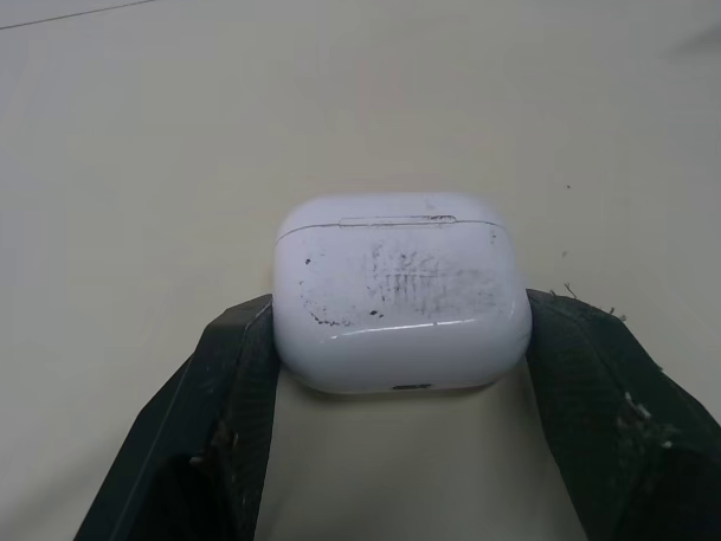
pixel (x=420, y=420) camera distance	0.096 metres.
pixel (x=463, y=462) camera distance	0.090 metres.
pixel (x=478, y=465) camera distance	0.090 metres.
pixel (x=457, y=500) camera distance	0.086 metres.
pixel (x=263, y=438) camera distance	0.077 metres.
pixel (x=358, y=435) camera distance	0.093 metres.
